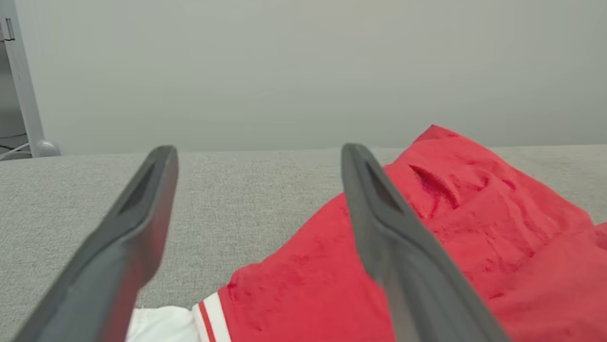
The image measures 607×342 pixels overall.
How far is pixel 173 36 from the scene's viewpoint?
55.9cm

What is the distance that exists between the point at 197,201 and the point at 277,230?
0.246ft

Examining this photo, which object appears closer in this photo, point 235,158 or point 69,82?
point 235,158

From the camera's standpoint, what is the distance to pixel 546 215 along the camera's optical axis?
0.344m

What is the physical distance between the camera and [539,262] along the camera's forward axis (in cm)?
30.9

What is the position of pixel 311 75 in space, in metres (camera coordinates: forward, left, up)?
(0.620, -0.012, 0.144)

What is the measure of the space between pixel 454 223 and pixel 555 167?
0.663 ft

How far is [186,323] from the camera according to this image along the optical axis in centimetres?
24.7

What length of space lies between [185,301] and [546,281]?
23.3cm

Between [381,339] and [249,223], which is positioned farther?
[249,223]

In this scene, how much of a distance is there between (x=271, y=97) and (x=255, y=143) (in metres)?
0.086

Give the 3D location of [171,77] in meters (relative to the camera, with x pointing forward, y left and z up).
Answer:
(0.592, 0.197, 0.140)

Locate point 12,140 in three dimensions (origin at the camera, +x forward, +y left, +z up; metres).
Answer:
(1.003, 0.777, 0.077)

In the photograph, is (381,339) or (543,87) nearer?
(381,339)

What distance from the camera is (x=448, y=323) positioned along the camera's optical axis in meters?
0.070

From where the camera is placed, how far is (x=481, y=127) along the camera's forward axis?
0.709m

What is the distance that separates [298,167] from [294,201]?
0.210 feet

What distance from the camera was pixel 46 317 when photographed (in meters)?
0.061

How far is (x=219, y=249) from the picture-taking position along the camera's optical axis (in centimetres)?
30.0

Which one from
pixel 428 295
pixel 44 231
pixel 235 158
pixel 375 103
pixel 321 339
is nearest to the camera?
pixel 428 295

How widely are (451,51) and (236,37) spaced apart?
1.039ft

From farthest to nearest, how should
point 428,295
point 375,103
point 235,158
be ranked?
point 375,103
point 235,158
point 428,295

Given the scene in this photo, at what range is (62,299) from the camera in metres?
0.064
